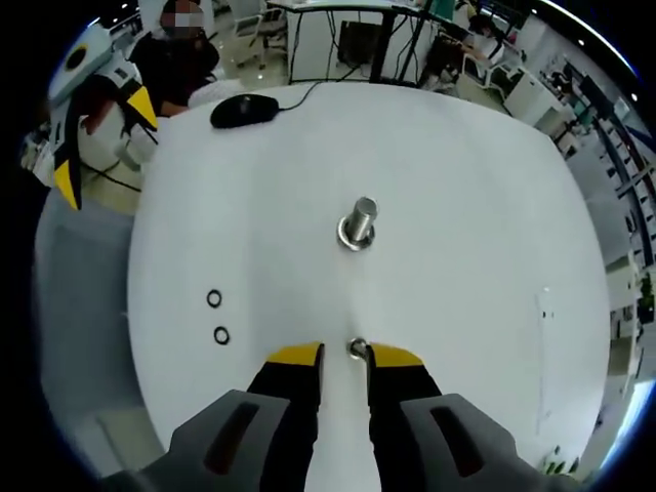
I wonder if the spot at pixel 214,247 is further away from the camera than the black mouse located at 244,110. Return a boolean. false
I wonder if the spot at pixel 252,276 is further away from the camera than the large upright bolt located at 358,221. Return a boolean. true
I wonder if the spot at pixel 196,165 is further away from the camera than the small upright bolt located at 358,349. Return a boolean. true
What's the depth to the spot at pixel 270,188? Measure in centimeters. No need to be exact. ~23 cm
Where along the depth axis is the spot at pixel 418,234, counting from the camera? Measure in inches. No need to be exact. ~9 in
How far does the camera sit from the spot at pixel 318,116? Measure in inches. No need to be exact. ~11 in
